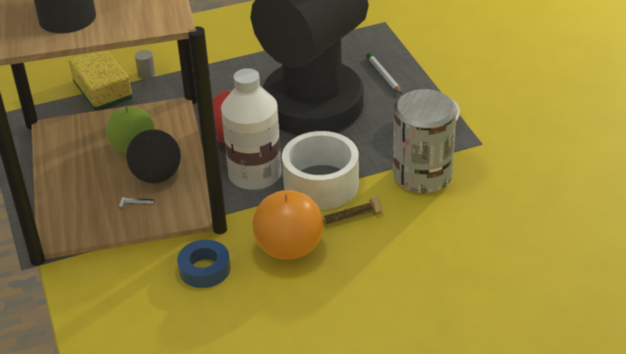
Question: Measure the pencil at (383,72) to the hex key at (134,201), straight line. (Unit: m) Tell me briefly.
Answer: 0.41 metres or so.

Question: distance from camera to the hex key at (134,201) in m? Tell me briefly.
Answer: Maybe 1.35 metres.

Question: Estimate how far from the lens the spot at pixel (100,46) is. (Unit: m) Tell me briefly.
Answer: Roughly 1.13 metres from the viewpoint.

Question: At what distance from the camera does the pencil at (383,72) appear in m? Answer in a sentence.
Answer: Its depth is about 1.54 metres.

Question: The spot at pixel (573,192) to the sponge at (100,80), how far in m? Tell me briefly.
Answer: Looks like 0.64 metres.

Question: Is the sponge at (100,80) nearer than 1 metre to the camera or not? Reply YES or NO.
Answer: NO

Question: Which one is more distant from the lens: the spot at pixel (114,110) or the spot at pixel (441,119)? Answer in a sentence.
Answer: The spot at pixel (114,110) is the farther one.

